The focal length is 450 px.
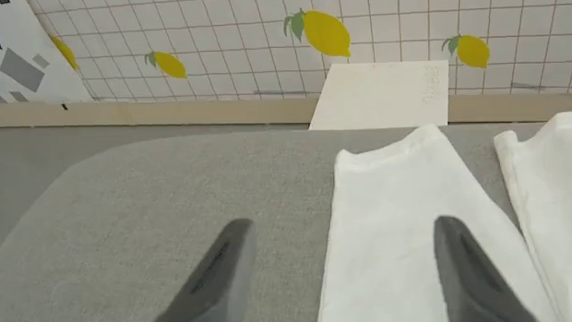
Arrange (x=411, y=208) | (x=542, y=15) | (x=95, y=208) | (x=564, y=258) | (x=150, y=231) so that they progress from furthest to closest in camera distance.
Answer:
(x=542, y=15) → (x=95, y=208) → (x=150, y=231) → (x=411, y=208) → (x=564, y=258)

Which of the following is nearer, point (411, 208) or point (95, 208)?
point (411, 208)

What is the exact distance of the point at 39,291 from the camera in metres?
0.303

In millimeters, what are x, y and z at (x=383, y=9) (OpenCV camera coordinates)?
(160, -249, 763)

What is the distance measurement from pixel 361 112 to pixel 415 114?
87mm

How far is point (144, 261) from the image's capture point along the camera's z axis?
299 millimetres

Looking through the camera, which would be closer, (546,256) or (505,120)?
(546,256)

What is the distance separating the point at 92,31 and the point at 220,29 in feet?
0.884

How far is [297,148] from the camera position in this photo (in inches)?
13.95

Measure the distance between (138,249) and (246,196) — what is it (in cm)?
8.0

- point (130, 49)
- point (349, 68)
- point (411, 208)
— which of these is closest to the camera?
point (411, 208)

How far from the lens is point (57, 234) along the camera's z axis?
0.349 metres

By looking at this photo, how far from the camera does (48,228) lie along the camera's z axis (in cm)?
36.0

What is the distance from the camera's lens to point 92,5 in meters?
0.902

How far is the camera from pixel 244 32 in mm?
860

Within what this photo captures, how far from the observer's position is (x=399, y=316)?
22.5 centimetres

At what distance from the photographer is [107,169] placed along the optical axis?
409mm

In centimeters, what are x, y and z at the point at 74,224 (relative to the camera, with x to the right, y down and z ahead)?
(-15.9, 4.8, 35.2)

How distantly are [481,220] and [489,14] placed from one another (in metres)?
0.574

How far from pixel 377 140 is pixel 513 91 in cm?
57.3

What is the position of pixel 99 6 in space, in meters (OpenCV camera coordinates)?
(-0.345, -0.285, 0.902)

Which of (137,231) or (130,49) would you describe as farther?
(130,49)

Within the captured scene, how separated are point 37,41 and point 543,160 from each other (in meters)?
1.000
